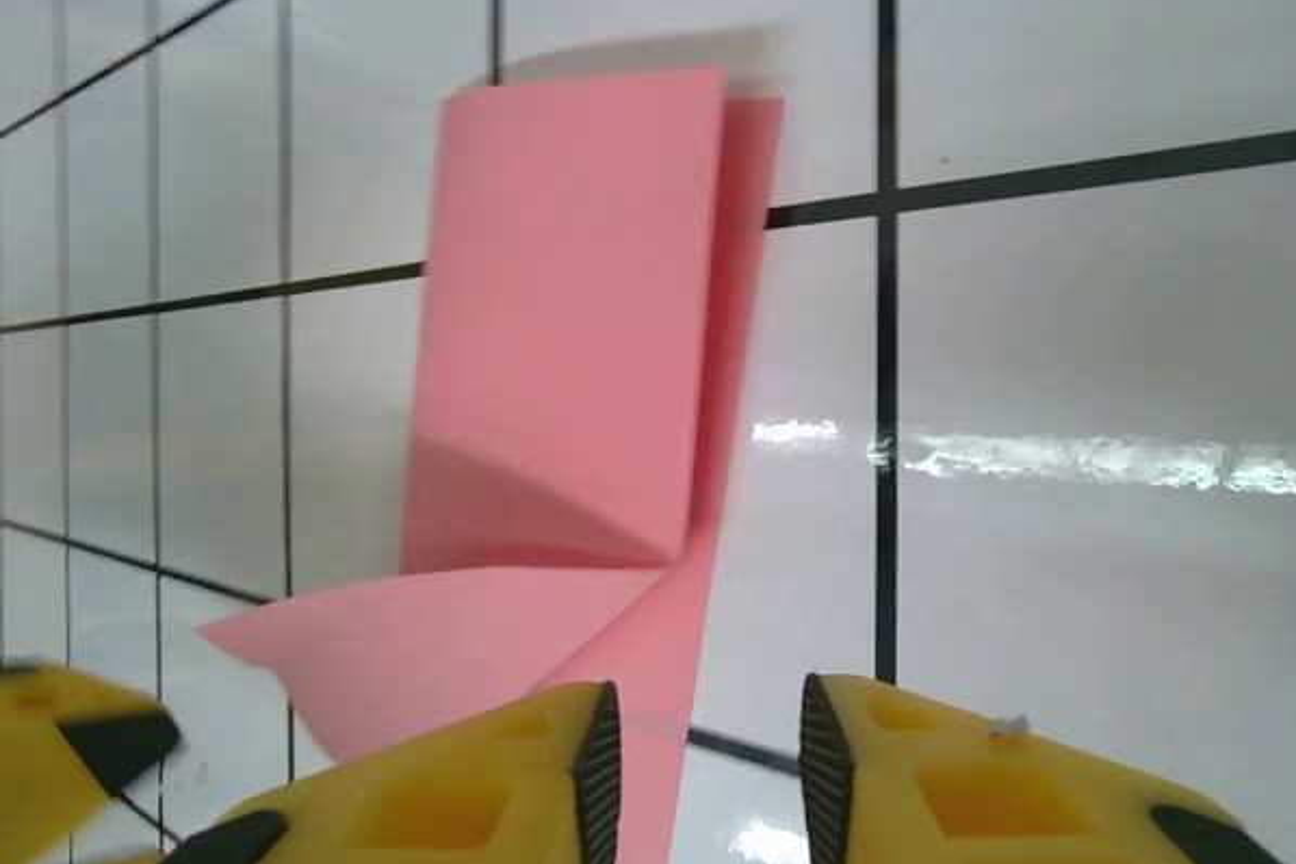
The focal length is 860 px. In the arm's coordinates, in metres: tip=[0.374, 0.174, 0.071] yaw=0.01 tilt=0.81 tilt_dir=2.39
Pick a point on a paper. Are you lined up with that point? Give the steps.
Paper: pixel (386, 659)
Spot straight below the gripper: (929, 629)
Offset right in the picture: about -0.145 m
Offset up in the picture: about -0.022 m
Picture right, in the arm's axes = (cos(yaw), sin(yaw)) = (cos(0.01), sin(0.01)) = (1.000, 0.010)
Picture up, in the arm's axes = (-sin(yaw), cos(yaw)) = (-0.010, 1.000)
Move = offset right * picture right + offset up * picture up = -0.145 * (1.000, 0.010) + (-0.022) * (-0.010, 1.000) = (-0.145, -0.023) m
New position = tip + move = (0.374, 0.174) + (-0.145, -0.023) = (0.229, 0.151) m
Distance to move = sqrt((-0.145)^2 + (-0.023)^2) = 0.147 m
Lined up (within 0.02 m)? 0.147 >= 0.02, so no
